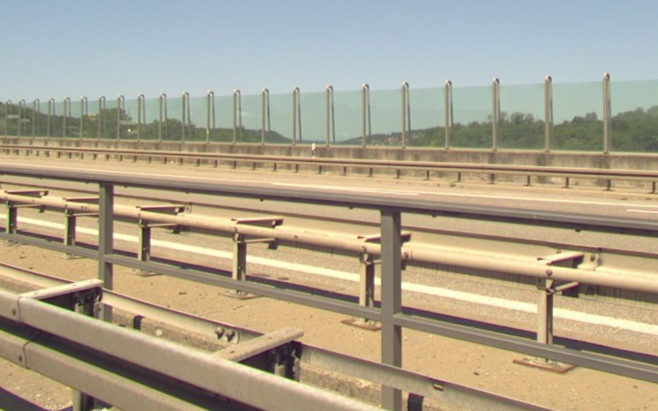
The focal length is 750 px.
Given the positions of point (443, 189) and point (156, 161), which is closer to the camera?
point (443, 189)

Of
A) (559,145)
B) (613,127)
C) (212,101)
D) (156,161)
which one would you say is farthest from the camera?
(156,161)

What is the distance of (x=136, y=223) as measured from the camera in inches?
299

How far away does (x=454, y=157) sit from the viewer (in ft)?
88.8

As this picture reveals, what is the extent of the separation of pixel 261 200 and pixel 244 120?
1814cm

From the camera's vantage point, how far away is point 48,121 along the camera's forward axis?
47158 mm

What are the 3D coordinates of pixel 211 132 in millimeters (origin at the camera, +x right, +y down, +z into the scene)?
(-5735, -3514, 36671)

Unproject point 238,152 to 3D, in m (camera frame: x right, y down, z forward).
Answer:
(-4.17, -2.41, 34.96)

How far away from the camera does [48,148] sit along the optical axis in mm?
47175

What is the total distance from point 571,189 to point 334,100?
11.6m

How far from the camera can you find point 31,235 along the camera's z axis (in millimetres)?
9674

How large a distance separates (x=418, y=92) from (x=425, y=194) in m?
7.72

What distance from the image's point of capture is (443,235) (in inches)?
449

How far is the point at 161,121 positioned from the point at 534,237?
3050cm

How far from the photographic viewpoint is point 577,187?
2331cm

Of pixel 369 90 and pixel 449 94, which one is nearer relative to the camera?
pixel 449 94

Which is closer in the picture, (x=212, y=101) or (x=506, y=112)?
(x=506, y=112)

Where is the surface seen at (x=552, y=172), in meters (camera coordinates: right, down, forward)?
(7.03, -1.02, 23.44)

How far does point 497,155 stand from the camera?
85.3ft

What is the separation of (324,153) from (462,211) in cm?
1622

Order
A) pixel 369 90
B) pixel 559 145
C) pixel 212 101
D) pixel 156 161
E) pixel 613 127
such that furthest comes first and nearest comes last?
pixel 156 161
pixel 212 101
pixel 369 90
pixel 559 145
pixel 613 127

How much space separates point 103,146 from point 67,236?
113 feet

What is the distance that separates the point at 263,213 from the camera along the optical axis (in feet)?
47.7
